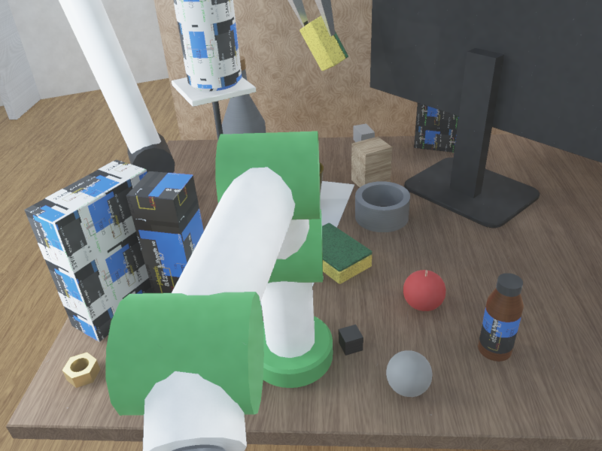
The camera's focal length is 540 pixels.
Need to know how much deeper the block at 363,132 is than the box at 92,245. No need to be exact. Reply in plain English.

Just about 51 centimeters.

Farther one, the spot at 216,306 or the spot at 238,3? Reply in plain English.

I think the spot at 238,3.

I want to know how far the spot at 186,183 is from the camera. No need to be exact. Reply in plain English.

73 centimeters or so.

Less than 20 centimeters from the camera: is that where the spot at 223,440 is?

no

